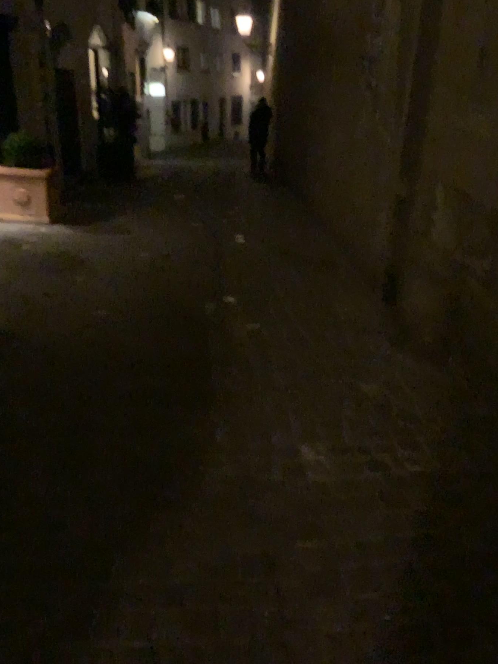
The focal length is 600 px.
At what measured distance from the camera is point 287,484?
7.30ft

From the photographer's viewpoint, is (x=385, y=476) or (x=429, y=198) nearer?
(x=385, y=476)

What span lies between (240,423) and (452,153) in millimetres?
1857

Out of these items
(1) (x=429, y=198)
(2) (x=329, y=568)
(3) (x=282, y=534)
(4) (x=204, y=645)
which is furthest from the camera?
(1) (x=429, y=198)

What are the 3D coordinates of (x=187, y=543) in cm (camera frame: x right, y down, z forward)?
(-20, 67, 190)

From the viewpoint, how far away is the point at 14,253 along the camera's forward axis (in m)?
4.93

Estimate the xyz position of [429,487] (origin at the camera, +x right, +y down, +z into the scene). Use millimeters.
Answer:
(670, 577, 2211)

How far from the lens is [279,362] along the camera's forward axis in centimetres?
322

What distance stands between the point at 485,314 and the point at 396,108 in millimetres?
1719

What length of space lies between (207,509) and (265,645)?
0.57 m

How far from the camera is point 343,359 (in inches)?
128

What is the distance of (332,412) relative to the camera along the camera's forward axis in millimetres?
2730

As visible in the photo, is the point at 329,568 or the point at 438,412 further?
the point at 438,412

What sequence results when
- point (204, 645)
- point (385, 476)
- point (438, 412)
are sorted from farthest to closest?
point (438, 412)
point (385, 476)
point (204, 645)

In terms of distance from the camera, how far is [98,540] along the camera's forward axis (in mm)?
1887

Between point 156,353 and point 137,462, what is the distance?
1028 mm

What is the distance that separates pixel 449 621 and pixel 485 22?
2637mm

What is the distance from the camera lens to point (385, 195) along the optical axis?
4.05 m

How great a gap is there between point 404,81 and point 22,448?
10.4 feet

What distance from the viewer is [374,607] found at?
1704mm

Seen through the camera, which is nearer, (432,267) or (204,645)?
(204,645)

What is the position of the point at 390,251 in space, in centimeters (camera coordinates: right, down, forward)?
(95, -54, 398)

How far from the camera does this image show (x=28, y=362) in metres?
3.05
